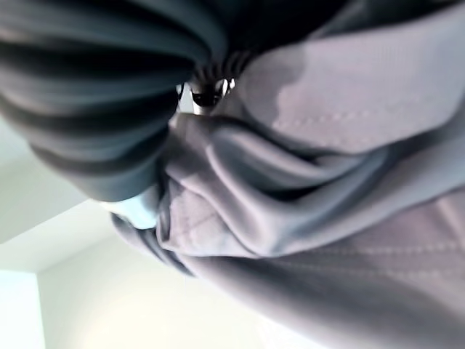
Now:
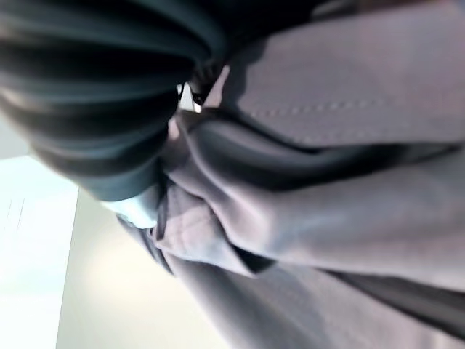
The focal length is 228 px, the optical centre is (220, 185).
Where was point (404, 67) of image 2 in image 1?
out of view
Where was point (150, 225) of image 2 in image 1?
on the gripper
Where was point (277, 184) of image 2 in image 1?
moved
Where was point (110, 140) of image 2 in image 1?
on the gripper
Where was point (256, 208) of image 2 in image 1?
moved
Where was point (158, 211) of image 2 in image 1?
moved
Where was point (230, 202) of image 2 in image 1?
moved
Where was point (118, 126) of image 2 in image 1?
on the gripper
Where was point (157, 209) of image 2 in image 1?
moved
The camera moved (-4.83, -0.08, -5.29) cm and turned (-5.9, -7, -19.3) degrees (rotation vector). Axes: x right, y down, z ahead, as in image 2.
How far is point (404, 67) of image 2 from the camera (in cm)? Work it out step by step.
Same point in image 1: out of view, so can't triangulate
Estimated depth: about 5.0 cm
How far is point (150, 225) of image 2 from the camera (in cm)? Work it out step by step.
Same point in image 1: it moves with the camera, so can't triangulate
Estimated depth: about 10.5 cm
